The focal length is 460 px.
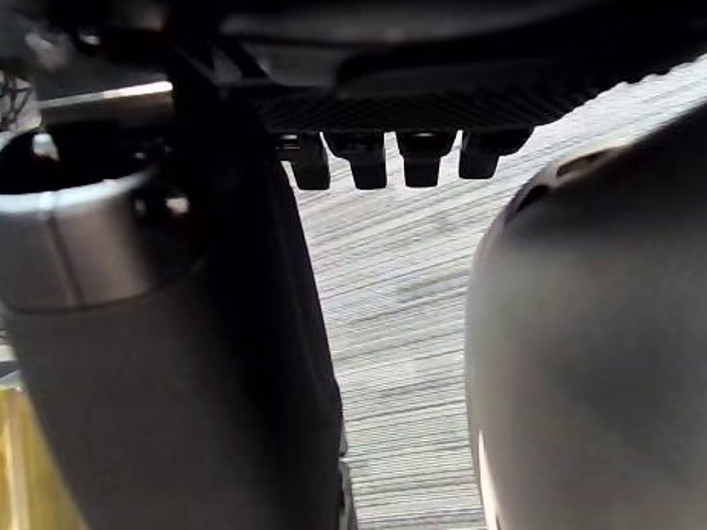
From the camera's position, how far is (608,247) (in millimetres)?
62

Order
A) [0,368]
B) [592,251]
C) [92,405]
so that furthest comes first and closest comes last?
[0,368] > [592,251] > [92,405]

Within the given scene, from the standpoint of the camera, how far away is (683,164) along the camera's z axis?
0.182 feet

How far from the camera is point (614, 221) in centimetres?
6.2

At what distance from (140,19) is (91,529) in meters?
0.052

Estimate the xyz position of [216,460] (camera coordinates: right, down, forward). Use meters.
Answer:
(-0.014, 0.020, 0.049)

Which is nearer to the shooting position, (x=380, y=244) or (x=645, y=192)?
(x=645, y=192)

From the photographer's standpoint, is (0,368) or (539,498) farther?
(0,368)

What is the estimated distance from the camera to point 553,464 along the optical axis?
2.39 inches

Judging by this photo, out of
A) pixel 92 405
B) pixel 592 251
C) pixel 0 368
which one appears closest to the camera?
pixel 92 405

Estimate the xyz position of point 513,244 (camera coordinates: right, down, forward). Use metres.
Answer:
(0.031, -0.004, 0.086)

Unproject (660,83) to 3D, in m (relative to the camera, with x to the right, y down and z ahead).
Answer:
(0.335, -0.197, 0.475)

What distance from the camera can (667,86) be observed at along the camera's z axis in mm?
472

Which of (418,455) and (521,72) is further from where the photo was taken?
(418,455)

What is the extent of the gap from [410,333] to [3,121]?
1.089 meters

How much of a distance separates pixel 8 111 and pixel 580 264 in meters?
1.342

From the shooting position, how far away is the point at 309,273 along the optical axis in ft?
0.254

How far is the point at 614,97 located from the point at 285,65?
22.25 inches

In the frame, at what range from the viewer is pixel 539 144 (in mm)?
533

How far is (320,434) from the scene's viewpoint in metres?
0.063

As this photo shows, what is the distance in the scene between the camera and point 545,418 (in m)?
0.062

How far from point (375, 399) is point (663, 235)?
1.912 feet

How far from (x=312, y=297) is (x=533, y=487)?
1.68 inches
